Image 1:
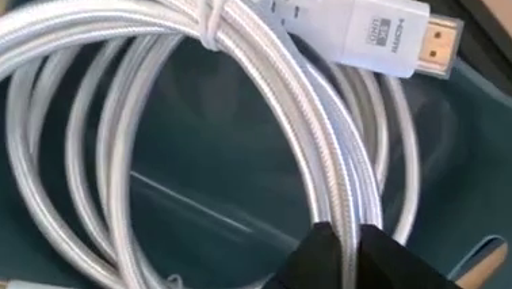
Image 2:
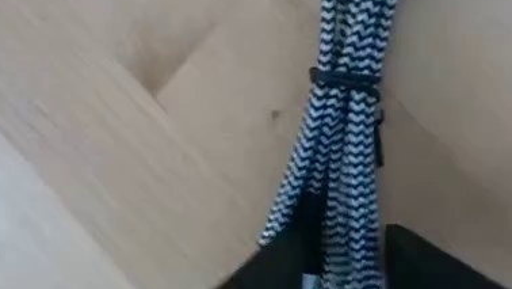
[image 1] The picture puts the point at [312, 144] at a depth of 4.0 inches.
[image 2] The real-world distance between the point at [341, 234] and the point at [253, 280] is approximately 1.2 inches.
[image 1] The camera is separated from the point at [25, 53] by 4.9 inches.
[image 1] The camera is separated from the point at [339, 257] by 3.4 inches.
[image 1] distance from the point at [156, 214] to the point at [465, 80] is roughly 6.0 inches
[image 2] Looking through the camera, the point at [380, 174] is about 3.9 inches away.
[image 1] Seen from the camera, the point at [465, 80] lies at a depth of 6.3 inches.
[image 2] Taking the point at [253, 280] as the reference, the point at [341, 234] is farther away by 0.9 inches.
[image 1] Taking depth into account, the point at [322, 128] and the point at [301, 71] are 0.5 inches apart.
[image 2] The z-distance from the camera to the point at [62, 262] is 5.2 inches.
